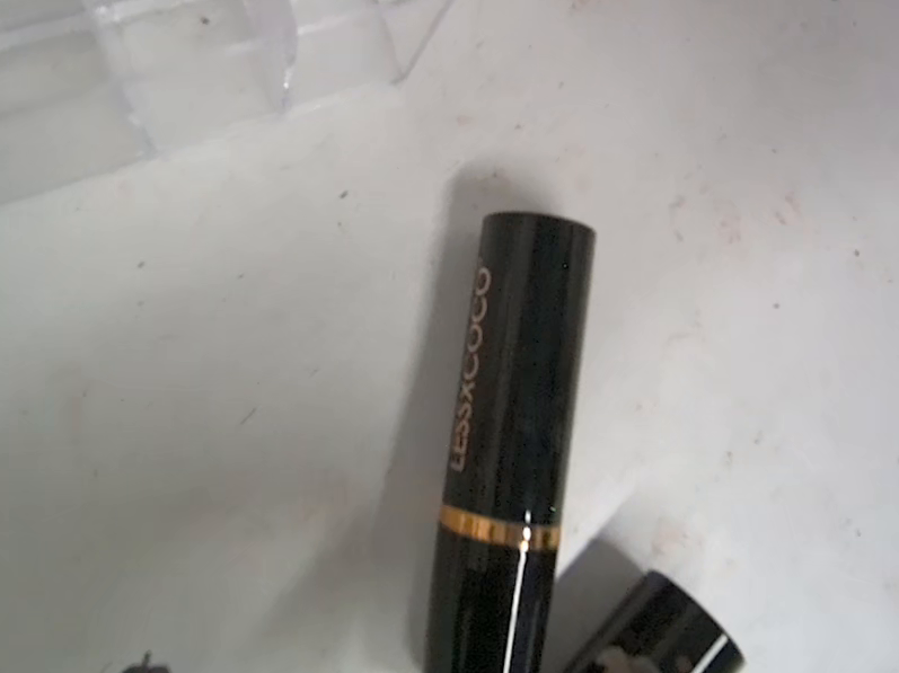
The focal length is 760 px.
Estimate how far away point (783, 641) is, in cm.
14.5
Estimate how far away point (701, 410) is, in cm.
14.7
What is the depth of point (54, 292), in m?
0.129
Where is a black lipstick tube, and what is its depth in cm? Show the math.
Position in the image: (500, 521)
Edge pixels: (445, 473), (562, 486)
Apparent size = sqrt((562 - 445)^2 + (486 - 473)^2) = 118 px
True size ≈ 1.9 cm
Distance from the camera = focal length * true size / apparent size = 760 * 1.9 / 118 = 12.2 cm
